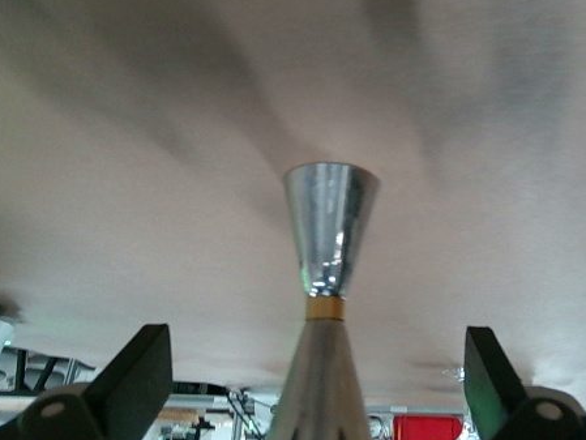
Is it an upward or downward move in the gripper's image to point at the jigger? down
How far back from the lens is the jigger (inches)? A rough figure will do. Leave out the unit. 6
